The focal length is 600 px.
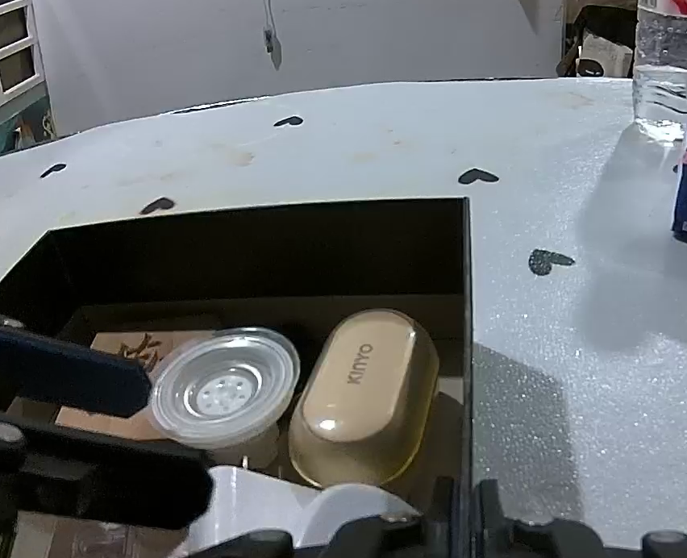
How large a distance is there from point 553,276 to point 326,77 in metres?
0.989

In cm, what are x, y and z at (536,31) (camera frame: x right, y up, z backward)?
(36.0, 50.3, -108.3)

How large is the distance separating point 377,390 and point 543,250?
168mm

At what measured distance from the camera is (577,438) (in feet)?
0.658

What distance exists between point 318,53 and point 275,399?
1080mm

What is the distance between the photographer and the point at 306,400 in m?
0.185

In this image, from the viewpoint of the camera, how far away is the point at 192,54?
1.174m

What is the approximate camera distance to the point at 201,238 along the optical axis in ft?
0.825

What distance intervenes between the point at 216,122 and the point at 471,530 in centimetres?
54.5

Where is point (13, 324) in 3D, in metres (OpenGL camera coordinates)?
(-0.101, -0.011, -0.162)

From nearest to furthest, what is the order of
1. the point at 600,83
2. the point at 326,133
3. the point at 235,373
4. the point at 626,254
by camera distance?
the point at 235,373
the point at 626,254
the point at 326,133
the point at 600,83

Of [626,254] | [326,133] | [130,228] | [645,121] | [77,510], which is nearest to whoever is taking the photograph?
[77,510]

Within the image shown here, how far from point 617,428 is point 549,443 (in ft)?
0.090

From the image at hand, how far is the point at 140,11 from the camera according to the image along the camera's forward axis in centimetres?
113.1

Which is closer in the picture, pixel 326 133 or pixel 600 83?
pixel 326 133

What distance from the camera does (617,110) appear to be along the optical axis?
49.2 centimetres

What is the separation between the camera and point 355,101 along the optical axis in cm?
57.8

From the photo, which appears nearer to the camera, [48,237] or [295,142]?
[48,237]

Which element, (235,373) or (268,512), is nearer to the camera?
(268,512)

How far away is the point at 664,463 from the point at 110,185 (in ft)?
1.534

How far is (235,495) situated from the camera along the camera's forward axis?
156mm

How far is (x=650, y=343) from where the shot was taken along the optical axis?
236 mm

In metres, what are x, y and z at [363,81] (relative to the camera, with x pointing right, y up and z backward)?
(0.028, 0.400, -1.174)
